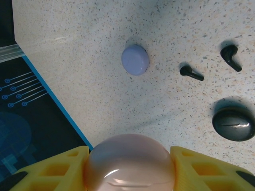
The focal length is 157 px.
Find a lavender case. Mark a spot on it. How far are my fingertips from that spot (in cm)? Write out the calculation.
Where the fingertips would meet: at (130, 154), depth ≈ 9.3 cm
Lavender case: at (135, 59), depth ≈ 24.3 cm
Forward = object depth - fingertip depth = 24.3 - 9.3 = 15.0 cm
Right of the fingertips ≈ 1.0 cm
Down from the fingertips ≈ -9.3 cm
Total distance = √(forward² + right² + down²) = √(15.0² + 1.0² + (-9.3)²) = 17.7 cm
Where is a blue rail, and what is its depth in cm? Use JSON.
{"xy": [50, 92], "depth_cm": 64.2}
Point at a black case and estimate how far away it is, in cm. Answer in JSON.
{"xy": [233, 124], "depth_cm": 19.1}
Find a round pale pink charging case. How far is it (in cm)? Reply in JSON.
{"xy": [129, 163], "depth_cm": 7.5}
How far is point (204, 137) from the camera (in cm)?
25.2
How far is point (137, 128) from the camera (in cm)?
35.9
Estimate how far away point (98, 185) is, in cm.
7.6
